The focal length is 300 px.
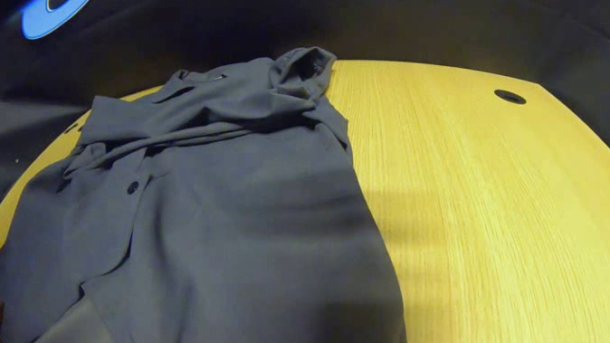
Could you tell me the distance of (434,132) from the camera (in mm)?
299

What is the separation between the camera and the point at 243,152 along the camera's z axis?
0.944ft

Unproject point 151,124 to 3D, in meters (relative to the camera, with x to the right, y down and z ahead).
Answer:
(-0.193, -0.079, 0.331)

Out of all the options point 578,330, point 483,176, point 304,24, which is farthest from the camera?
point 304,24

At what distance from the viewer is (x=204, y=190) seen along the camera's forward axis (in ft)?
0.785

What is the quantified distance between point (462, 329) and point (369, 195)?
0.135 metres

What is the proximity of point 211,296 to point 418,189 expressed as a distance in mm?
180

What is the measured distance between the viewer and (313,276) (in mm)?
155

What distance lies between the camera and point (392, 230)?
0.193 meters

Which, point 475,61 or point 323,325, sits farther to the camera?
point 475,61

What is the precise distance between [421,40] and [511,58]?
0.643ft

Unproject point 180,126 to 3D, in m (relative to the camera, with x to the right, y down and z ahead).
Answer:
(-0.149, -0.069, 0.329)

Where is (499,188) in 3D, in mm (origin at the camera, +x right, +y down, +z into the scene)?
(169, 8, 216)

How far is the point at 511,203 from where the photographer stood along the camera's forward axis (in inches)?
7.87

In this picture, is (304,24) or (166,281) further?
(304,24)

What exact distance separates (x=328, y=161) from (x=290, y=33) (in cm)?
40.2

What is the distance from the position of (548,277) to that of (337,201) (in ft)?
0.550

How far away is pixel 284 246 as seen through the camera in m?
0.176

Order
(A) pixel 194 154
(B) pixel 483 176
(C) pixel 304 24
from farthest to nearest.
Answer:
(C) pixel 304 24
(A) pixel 194 154
(B) pixel 483 176

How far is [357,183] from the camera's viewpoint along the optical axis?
0.693 ft

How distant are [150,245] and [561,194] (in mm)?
365

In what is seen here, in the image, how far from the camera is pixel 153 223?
8.10 inches

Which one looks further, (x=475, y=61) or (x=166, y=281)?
(x=475, y=61)
